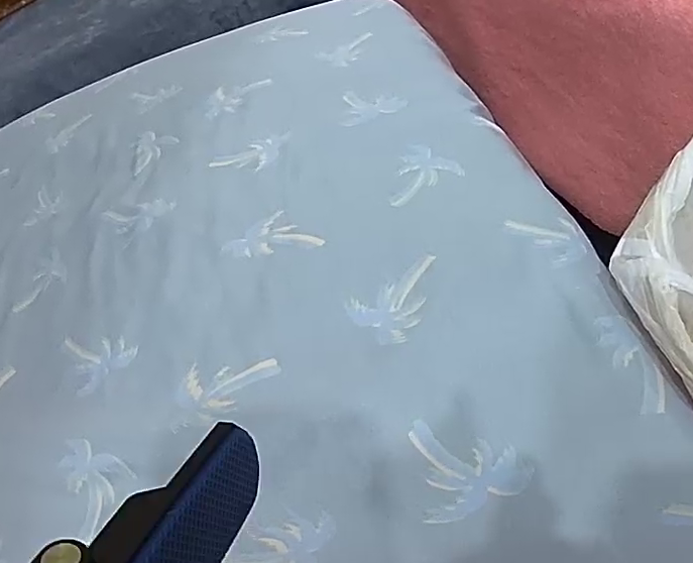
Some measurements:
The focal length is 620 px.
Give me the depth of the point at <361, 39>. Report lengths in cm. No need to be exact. 48
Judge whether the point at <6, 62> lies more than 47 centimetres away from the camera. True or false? True.
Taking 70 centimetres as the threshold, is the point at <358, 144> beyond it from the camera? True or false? False.
